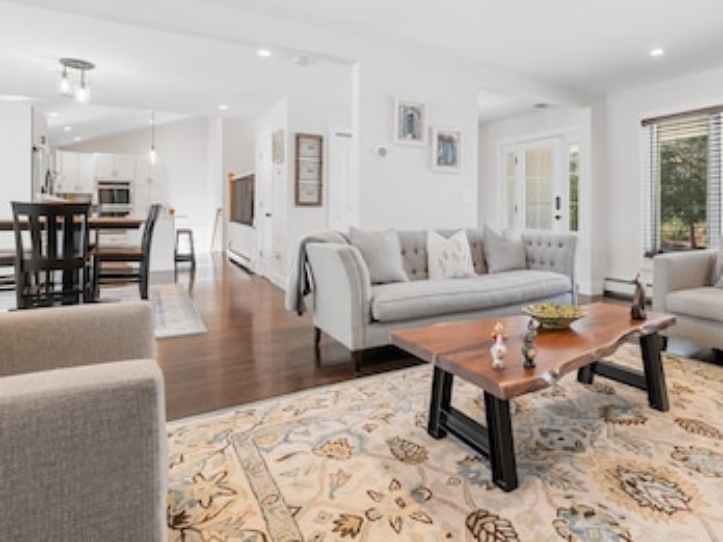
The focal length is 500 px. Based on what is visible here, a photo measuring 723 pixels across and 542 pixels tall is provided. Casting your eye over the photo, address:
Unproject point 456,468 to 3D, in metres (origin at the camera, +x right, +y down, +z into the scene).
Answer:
(0.39, 0.73, 1.96)

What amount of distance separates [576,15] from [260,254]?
17.4ft

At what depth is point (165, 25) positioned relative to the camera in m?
3.47

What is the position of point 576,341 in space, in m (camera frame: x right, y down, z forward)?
(0.97, 0.31, 2.13)

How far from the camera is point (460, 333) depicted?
2.31m

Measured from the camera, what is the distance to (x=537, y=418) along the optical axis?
2.29 metres

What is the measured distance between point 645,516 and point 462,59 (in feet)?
13.3

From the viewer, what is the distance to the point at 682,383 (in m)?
2.60

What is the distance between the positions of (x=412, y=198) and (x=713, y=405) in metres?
2.89

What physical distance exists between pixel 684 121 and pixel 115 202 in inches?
345

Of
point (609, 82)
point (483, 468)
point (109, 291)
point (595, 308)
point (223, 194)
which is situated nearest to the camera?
point (483, 468)

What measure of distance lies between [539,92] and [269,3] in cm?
298

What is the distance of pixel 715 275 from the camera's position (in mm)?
3298

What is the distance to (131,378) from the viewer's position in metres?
1.09

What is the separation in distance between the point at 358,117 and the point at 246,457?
287 cm

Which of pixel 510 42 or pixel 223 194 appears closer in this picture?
pixel 510 42

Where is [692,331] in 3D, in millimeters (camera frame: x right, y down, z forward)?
(2183, 395, 2987)

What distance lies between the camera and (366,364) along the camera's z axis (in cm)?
330

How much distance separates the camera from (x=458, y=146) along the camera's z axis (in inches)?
182

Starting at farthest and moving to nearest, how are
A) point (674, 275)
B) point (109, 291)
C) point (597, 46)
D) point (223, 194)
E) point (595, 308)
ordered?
point (223, 194) > point (109, 291) > point (597, 46) > point (674, 275) > point (595, 308)

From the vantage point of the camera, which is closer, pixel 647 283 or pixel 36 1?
pixel 36 1

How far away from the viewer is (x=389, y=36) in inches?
157
